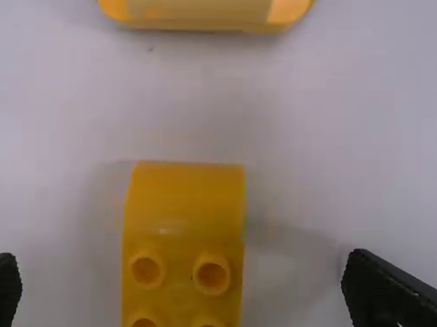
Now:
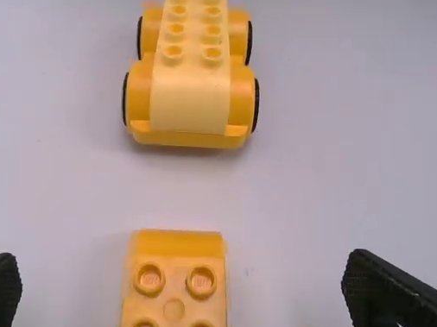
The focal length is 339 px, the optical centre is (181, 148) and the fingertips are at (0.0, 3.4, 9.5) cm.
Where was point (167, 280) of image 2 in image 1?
[170, 268]
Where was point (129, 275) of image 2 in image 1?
[125, 256]
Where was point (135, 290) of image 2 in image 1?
[134, 276]
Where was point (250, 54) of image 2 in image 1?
out of view
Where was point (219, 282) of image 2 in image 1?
[230, 274]
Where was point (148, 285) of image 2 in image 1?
[148, 271]
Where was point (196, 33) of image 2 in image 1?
out of view
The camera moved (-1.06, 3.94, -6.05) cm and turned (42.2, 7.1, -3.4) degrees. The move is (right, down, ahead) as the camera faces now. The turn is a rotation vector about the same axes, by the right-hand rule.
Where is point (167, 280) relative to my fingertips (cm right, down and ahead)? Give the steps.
Match in image 1: (170, 268)
Lens distortion: small
Without the rotation = (170, 268) rotated by (-42.2, -7.1, 3.4) degrees = (64, 784)
Shift in y = 784 - 280 = 504 px
Pixels from centre = 784 - 148 = 636 px
Depth = (focal length * move down - pixels from centre * move ahead) / shift = (339 * 3.94 - 636 * (-6.05)) / 504 = (1335.66 - (-3847.8)) / 504 = 5183.46 / 504 = 10.3 cm
Right of the camera = (x - centre x) * depth / focal length = (167 - 181) * 10.3 / 339 = -0.4 cm
Down from the camera = (y - centre y) * depth / focal length = (280 - 148) * 10.3 / 339 = 4.0 cm
Offset = (right, down, depth) - fingertips = (-0.4, 4.0, 10.3) - (0.0, 3.4, 9.5) = (-0.4, 0.6, 0.8) cm
Between the fingers? yes
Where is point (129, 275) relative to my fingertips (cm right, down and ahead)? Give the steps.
Match in image 1: (125, 256)
Lens distortion: small
Without the rotation = (125, 256) rotated by (-42.2, -7.1, 3.4) degrees = (-21, 743)
Shift in y = 743 - 275 = 468 px
Pixels from centre = 743 - 148 = 595 px
Depth = (focal length * move down - pixels from centre * move ahead) / shift = (339 * 3.94 - 595 * (-6.05)) / 468 = (1335.66 - (-3599.75)) / 468 = 4935.41 / 468 = 10.5 cm
Right of the camera = (x - centre x) * depth / focal length = (129 - 181) * 10.5 / 339 = -1.6 cm
Down from the camera = (y - centre y) * depth / focal length = (275 - 148) * 10.5 / 339 = 3.9 cm
Offset = (right, down, depth) - fingertips = (-1.6, 3.9, 10.5) - (0.0, 3.4, 9.5) = (-1.6, 0.5, 1.0) cm
Between the fingers? maybe
